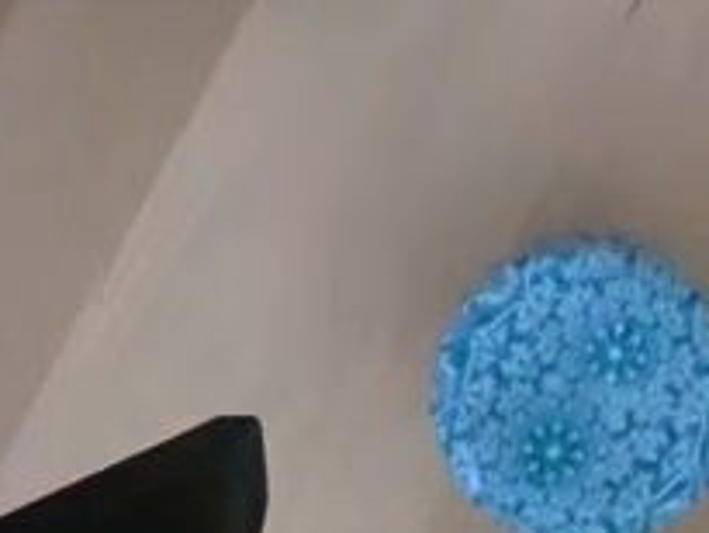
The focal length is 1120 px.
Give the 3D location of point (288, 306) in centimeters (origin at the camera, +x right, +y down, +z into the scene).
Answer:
(-1.4, 0.9, 26.6)

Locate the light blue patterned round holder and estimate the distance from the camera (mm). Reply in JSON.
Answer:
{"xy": [582, 392], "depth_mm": 215}

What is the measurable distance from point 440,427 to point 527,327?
26mm

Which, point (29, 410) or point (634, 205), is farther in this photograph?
point (29, 410)

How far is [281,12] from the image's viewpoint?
259 millimetres

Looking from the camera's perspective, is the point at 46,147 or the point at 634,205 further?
the point at 46,147

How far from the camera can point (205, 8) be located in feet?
0.860

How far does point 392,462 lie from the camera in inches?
10.42

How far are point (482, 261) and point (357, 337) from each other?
0.034m

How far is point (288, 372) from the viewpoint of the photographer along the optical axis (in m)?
0.267

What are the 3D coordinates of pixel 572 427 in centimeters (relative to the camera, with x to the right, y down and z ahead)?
(4.3, 3.2, 21.6)

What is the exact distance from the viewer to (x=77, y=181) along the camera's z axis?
27.2 cm

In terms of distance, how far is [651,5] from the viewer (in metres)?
0.243

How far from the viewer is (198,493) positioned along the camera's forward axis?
9.5 cm

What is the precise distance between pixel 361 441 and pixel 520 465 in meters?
0.056

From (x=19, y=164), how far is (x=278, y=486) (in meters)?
0.095

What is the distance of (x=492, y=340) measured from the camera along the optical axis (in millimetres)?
218
